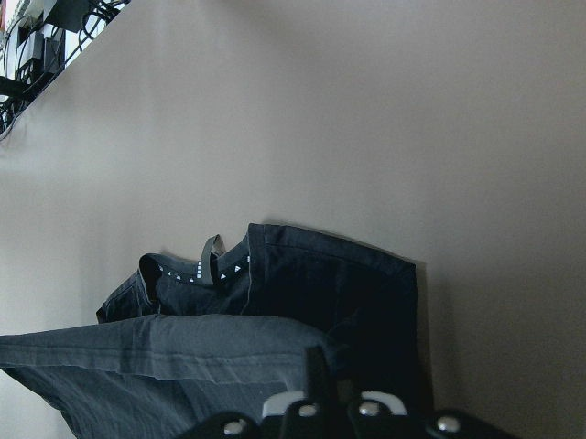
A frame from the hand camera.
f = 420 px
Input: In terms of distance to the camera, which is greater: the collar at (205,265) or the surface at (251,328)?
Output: collar at (205,265)
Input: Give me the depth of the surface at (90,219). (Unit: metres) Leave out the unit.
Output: 0.641
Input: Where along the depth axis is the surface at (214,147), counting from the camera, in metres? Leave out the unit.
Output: 0.429
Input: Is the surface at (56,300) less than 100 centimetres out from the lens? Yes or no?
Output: Yes.
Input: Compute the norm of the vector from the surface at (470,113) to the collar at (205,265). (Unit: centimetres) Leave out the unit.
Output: 28.6
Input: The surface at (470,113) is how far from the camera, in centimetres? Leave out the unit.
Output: 24.6
